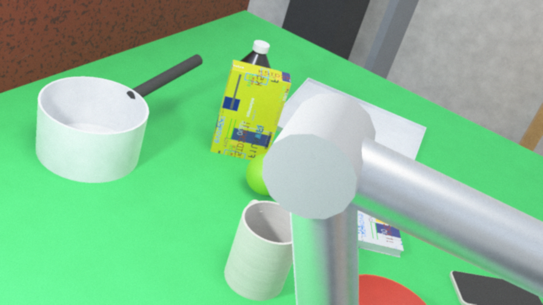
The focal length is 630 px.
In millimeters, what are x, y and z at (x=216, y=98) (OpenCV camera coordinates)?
(-115, -112, 1312)

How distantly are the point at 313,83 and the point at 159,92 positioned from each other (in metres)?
0.397

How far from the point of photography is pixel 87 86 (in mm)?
1065

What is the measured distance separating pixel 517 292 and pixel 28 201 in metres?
0.783

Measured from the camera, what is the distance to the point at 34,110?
1103mm

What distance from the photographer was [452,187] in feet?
1.638

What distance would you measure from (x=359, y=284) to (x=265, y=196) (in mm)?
246

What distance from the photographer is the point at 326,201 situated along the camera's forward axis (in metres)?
0.486

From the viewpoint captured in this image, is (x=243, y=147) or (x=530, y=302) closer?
(x=530, y=302)

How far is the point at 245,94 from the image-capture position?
1080 mm

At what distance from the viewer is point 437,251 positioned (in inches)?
42.55

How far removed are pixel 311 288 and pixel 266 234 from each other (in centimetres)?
37.2

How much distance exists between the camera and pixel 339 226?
51.7 centimetres

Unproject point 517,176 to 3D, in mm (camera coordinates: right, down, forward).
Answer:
(545, 53, 1390)

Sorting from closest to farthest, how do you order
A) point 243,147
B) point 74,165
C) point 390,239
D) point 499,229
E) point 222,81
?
point 499,229 → point 74,165 → point 390,239 → point 243,147 → point 222,81

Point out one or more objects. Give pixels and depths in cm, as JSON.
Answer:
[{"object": "mug", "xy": [258, 256], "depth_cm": 83.1}, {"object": "pot", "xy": [96, 115], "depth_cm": 110.1}, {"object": "box", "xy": [249, 110], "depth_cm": 109.8}]

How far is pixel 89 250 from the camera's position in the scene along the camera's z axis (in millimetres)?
866

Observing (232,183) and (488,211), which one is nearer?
(488,211)
